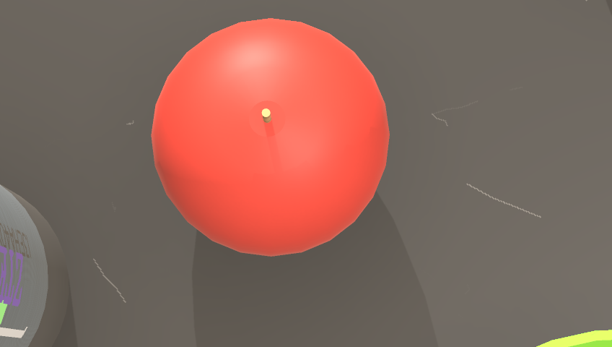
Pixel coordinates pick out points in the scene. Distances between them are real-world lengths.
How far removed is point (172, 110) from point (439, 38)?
111 mm

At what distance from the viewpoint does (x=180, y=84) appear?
1.488 ft

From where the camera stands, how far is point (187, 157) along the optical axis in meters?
0.447

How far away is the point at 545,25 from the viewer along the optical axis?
515mm

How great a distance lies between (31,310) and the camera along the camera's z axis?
443 millimetres

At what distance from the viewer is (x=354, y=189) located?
1.486 ft

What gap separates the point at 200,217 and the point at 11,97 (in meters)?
0.099

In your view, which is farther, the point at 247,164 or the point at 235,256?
the point at 235,256

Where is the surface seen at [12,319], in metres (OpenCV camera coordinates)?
(-0.084, 0.042, 0.421)

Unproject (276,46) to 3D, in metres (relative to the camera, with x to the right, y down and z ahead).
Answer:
(-0.009, -0.039, 0.449)

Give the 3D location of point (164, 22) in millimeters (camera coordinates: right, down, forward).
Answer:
(-50, -53, 516)

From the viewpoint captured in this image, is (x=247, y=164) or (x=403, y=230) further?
(x=403, y=230)

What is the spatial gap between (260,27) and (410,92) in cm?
7.6

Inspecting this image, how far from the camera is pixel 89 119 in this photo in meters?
0.511

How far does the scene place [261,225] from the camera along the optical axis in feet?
1.471

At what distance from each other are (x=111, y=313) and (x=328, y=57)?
0.400 ft

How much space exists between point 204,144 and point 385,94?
0.302ft

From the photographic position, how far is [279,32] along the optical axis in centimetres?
45.5

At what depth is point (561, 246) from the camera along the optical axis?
1.654 feet

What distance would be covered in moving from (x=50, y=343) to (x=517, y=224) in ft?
0.540
